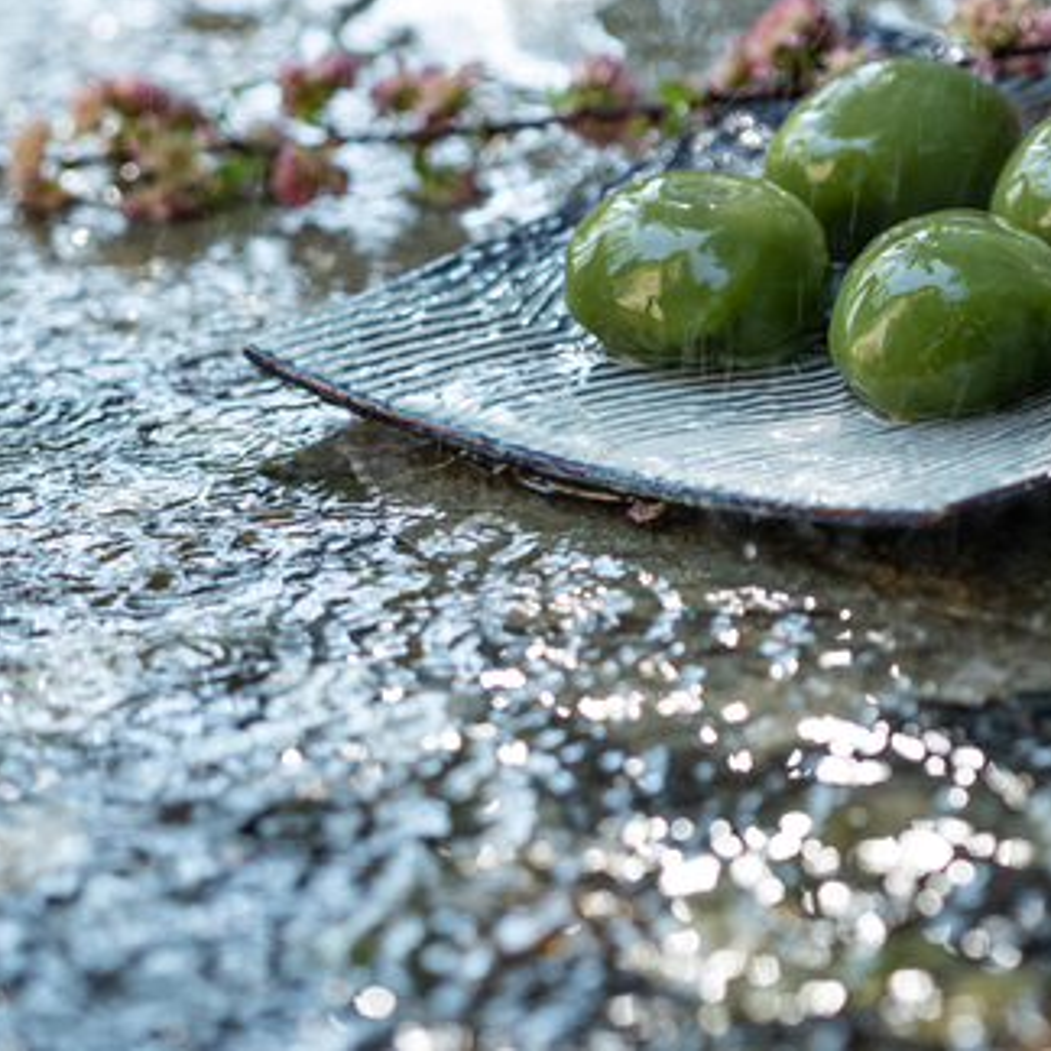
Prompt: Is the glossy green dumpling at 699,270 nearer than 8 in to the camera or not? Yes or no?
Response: no

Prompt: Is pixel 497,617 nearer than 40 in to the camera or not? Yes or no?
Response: yes

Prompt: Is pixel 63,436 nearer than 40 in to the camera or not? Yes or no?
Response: yes

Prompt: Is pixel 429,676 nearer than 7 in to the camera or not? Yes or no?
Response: no

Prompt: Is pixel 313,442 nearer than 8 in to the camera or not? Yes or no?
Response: no

